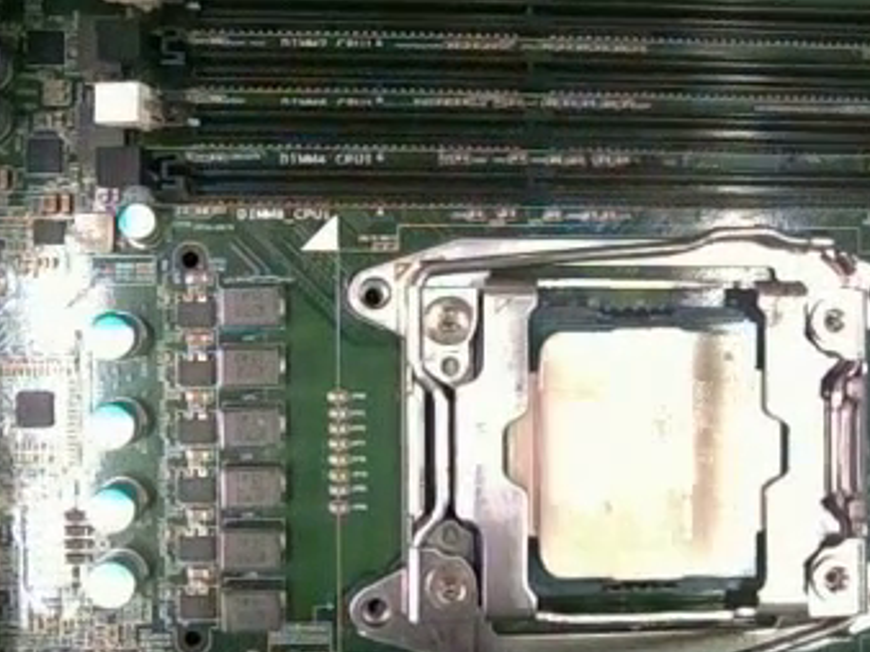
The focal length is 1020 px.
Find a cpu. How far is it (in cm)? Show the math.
Location: (660, 449)
Opposite edges: (640, 326), (655, 581)
Span in pixels = sqrt((655 - 640)^2 + (581 - 326)^2) = 255 px
Real span ≈ 4.5 cm
Depth = focal length * real span / span in pixels = 1020 * 4.5 / 255 = 18.0 cm
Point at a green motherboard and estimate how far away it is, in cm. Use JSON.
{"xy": [279, 117], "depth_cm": 17.9}
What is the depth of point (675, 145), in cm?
18.6
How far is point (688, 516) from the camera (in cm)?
17.9
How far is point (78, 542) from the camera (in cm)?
17.8
